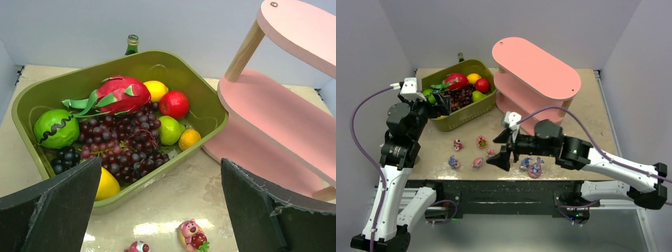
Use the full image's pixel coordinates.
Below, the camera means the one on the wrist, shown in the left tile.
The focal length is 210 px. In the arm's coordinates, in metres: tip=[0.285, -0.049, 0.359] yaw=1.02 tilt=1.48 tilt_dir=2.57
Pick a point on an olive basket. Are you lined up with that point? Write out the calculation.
Olive basket: pixel (173, 69)
Going straight down, the gripper lands at: (133, 237)
Gap right in the picture ≈ 0.059 m
Gap up in the picture ≈ 0.383 m
Picture right, in the arm's axes = (cos(yaw), sin(yaw)) = (cos(1.02), sin(1.02)) = (0.523, 0.852)
Picture up, in the arm's axes = (-sin(yaw), cos(yaw)) = (-0.852, 0.523)
Move = gap right × picture right + gap up × picture up = 0.059 × (0.523, 0.852) + 0.383 × (-0.852, 0.523) = (-0.295, 0.251) m
Goal = tip + move = (0.285, -0.049) + (-0.295, 0.251) = (-0.010, 0.202) m
Length of the move = √((-0.295)² + 0.251²) = 0.387 m
Lined up (within 0.02 m)? 0.387 ≥ 0.02, so no
